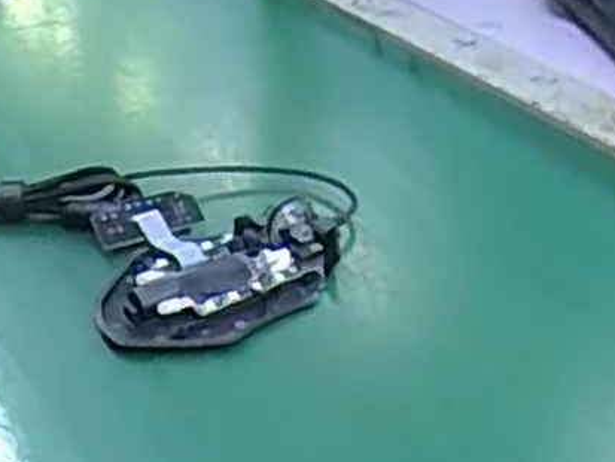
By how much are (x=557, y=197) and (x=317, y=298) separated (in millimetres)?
218

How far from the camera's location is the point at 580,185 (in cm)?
59.4

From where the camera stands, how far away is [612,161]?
57.6 centimetres

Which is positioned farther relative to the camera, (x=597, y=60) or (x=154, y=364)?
(x=597, y=60)

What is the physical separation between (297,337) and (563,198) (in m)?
0.235

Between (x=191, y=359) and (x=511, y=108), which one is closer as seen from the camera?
(x=191, y=359)

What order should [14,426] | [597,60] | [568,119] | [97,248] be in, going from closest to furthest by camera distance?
[14,426]
[97,248]
[568,119]
[597,60]

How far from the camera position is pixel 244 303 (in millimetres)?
434

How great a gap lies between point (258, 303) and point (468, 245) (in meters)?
0.305

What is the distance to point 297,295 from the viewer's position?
1.469ft

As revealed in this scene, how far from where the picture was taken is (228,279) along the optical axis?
438 millimetres

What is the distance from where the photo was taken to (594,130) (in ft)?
1.947

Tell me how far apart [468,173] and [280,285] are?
29.2 cm

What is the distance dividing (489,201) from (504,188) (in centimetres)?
2.1

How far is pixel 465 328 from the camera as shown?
716 mm

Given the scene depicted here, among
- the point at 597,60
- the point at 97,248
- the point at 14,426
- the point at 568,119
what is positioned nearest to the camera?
the point at 14,426

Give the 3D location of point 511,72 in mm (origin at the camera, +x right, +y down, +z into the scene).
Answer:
(130, -101, 655)

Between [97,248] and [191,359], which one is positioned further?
[97,248]

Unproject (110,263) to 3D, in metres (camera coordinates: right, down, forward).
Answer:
(-0.090, 0.015, 0.462)

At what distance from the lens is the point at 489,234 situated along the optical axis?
2.243ft

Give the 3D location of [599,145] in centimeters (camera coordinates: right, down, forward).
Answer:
(16.4, -4.8, 58.5)

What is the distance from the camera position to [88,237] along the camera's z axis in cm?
47.6
